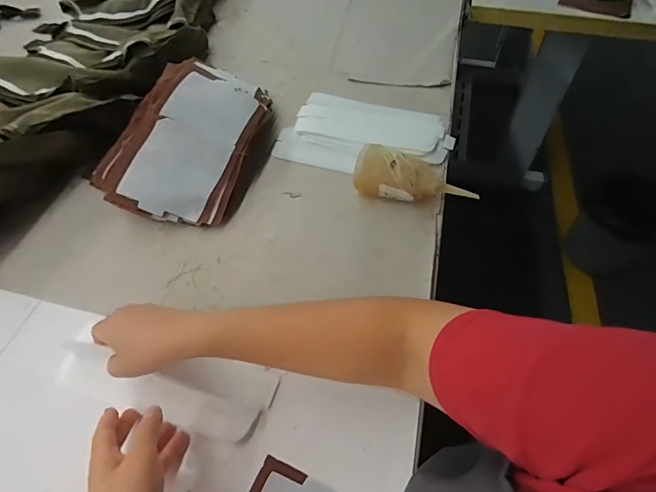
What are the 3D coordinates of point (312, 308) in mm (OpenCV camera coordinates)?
(-12, 54, 337)

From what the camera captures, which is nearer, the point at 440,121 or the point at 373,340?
the point at 373,340

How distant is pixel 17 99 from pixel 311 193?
1.583 feet

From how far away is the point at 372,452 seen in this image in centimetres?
36.4

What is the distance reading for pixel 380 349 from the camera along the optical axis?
1.041ft

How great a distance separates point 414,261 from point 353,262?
2.97 inches

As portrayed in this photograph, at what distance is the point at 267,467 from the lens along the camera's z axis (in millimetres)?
366

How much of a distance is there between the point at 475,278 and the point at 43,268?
95.9cm

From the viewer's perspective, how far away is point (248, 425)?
1.267ft

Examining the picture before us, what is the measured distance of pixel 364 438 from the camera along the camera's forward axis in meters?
0.370

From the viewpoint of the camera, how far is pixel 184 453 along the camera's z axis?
1.242ft

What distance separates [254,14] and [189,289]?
68.9 centimetres

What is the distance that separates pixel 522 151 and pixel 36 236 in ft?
4.946

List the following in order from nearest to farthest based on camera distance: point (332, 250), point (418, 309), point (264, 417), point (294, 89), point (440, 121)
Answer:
point (418, 309) → point (264, 417) → point (332, 250) → point (440, 121) → point (294, 89)

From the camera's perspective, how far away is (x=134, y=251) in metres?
0.526

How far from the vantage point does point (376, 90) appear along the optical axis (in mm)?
721

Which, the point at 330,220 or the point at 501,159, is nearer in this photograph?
the point at 330,220

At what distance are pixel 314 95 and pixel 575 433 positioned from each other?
25.94 inches

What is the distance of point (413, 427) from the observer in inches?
14.34

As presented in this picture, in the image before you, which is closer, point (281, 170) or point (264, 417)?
point (264, 417)

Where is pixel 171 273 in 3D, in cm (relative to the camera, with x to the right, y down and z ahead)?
(-19.4, 3.5, 50.5)

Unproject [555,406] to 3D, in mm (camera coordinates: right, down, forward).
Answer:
(113, 80, 186)

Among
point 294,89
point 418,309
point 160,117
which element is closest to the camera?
point 418,309
